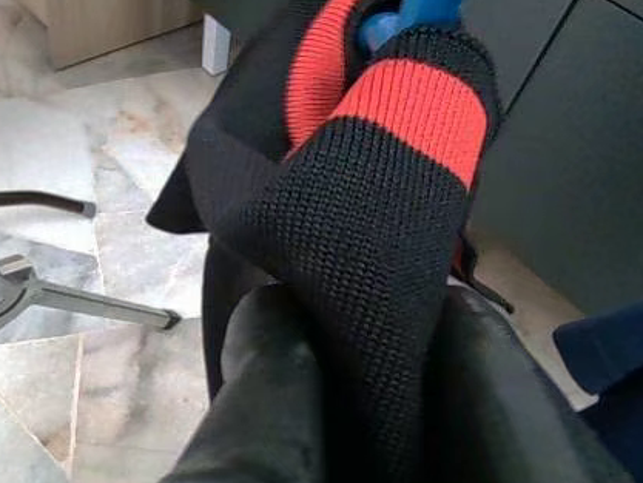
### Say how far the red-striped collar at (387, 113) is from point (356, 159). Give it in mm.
Around 11 mm.

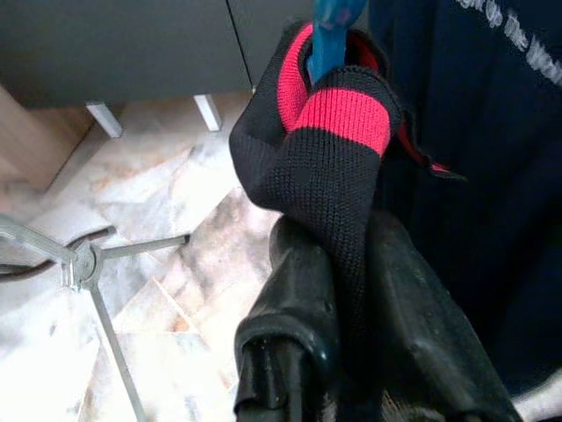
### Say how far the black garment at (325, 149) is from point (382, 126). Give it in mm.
Around 17 mm.

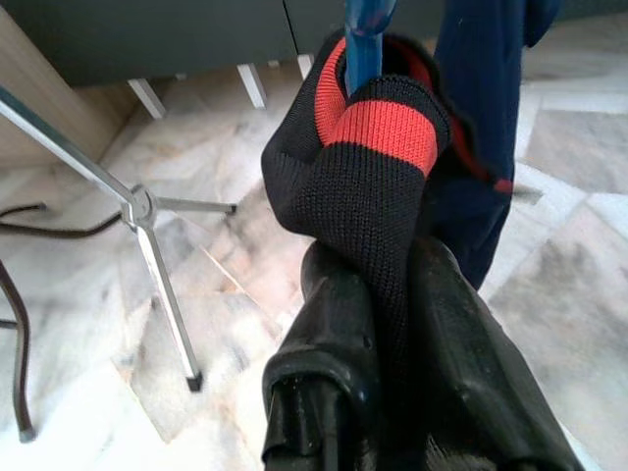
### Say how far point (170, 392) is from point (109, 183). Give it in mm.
Around 442 mm.

